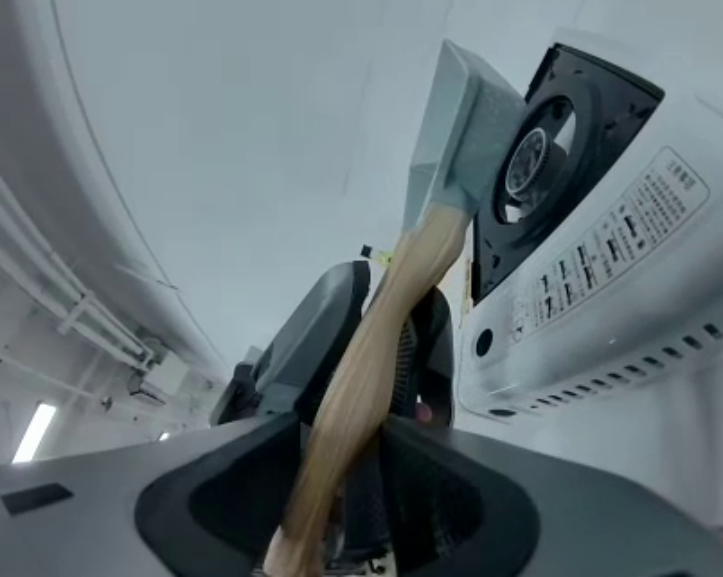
camera to the spot at pixel column 360, row 166 distance pls
Use cm. Reply in plain English.
The estimated depth of the spot at pixel column 360, row 166 from the camera is 64.4 cm.
Relative to the camera, is the spot at pixel column 391, row 331 farther off than the spot at pixel column 387, row 200? Return a boolean.
False
Is the spot at pixel column 207, row 376 nearer the camera than the spot at pixel column 254, row 243, or is it the reverse? Reply in plain English.
Of the spot at pixel column 207, row 376 and the spot at pixel column 254, row 243, the camera is closer to the spot at pixel column 254, row 243.
Could you work out the distance between the spot at pixel column 362, row 417 and the spot at pixel column 254, row 243? Use cm. Reply in plain English.
Taking depth into account, the spot at pixel column 362, row 417 and the spot at pixel column 254, row 243 are 102.7 cm apart.
Need depth of the spot at pixel column 353, row 407 from the camera. Use cm. Reply in plain English.
The spot at pixel column 353, row 407 appears at a camera distance of 10.1 cm.
So how far away from us is the spot at pixel column 362, row 417 in this picture? Use cm. Reply in plain English.
The spot at pixel column 362, row 417 appears at a camera distance of 10.1 cm.
